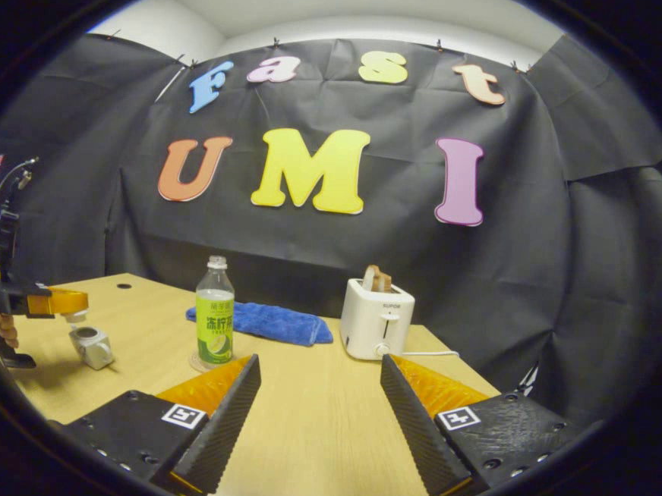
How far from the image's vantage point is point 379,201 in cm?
68.7

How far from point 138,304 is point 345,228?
2.191ft

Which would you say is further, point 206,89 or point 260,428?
point 206,89

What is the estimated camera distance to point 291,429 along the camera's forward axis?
0.715 ft

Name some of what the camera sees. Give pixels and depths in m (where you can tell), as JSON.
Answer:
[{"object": "little white teapot", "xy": [92, 346]}, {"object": "white toaster", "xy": [376, 328], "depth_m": 0.453}, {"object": "small teapot lid", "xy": [75, 317]}, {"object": "blue cloth", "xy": [269, 324], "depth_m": 0.549}, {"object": "wooden table", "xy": [323, 427], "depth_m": 0.232}, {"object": "green-labelled water bottle", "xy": [214, 318]}]

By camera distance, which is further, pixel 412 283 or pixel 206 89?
pixel 206 89

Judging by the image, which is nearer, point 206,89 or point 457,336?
point 457,336

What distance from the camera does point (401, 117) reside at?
2.260 ft

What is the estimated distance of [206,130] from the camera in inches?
32.60

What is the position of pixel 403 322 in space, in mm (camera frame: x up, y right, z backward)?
(-171, 148, -454)

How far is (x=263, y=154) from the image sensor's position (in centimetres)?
77.0

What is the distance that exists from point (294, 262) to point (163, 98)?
1368 mm

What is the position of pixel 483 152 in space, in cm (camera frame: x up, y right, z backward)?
(34.5, 48.8, -60.1)

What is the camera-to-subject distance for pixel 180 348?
1.184 feet

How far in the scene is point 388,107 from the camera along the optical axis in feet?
2.299

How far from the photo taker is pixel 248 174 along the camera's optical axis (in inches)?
30.52

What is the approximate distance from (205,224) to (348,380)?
73.1 cm

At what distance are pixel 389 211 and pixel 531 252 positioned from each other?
0.495 metres
